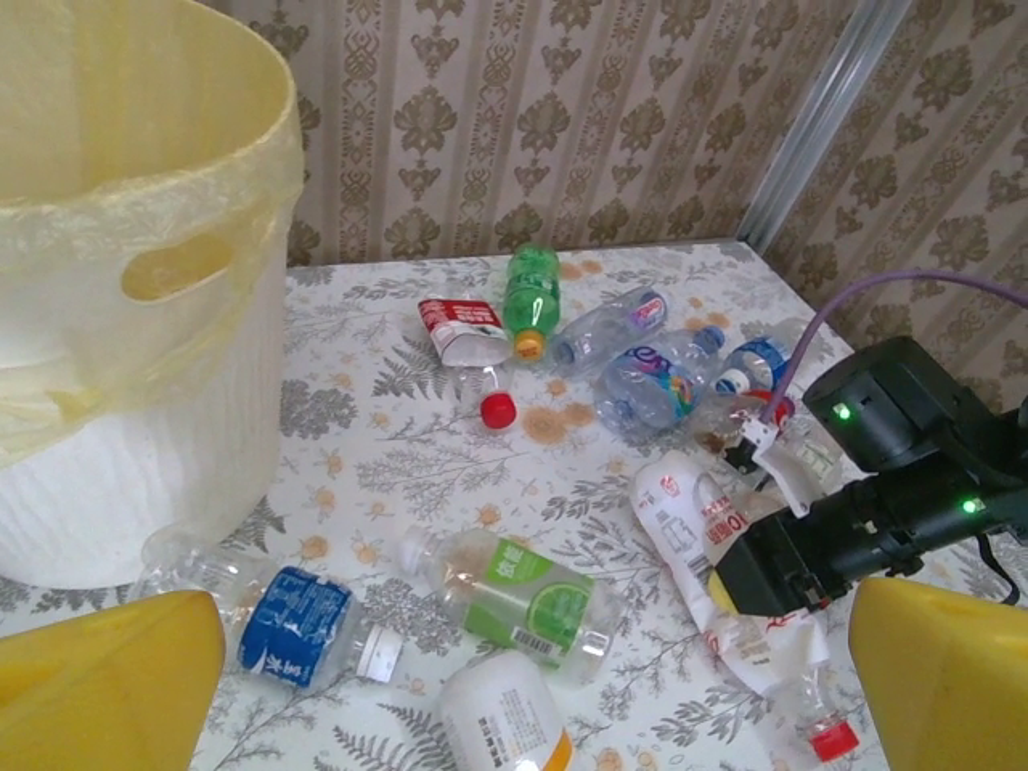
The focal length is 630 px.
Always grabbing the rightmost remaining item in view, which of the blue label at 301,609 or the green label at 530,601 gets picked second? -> The blue label
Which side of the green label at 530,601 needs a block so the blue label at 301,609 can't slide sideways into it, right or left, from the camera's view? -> Left
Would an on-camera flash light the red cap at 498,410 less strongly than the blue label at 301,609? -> Yes
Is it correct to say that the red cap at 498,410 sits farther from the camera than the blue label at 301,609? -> Yes
